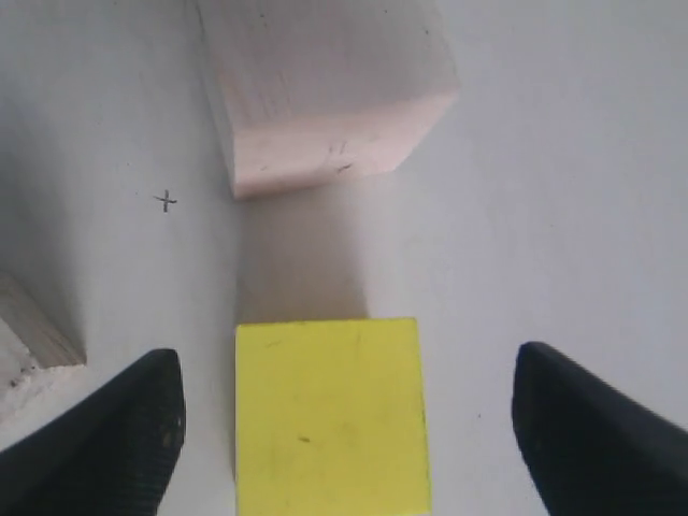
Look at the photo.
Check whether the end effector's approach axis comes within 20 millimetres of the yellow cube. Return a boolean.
false

